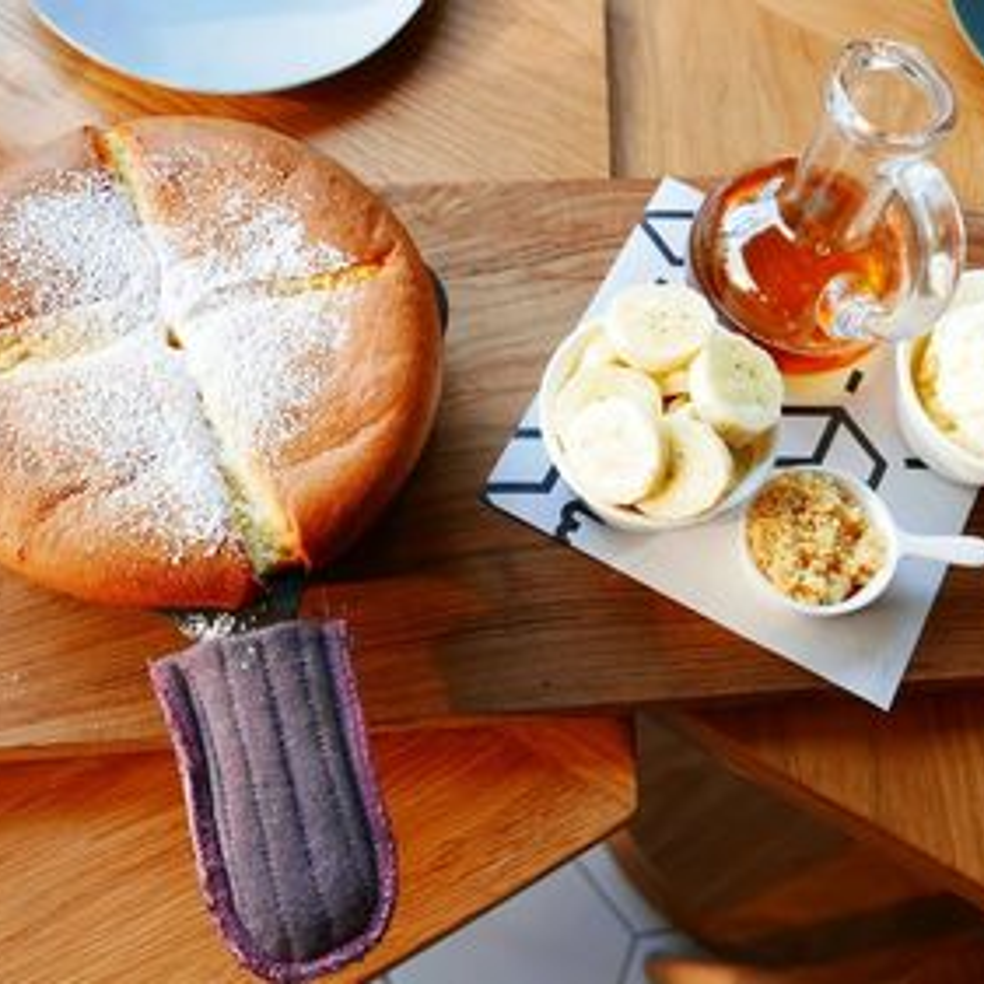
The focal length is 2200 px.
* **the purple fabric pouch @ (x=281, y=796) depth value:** 671 mm
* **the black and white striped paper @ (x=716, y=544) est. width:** 116 mm
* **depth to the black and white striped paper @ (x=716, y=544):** 785 mm
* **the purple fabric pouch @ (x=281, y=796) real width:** 57 mm
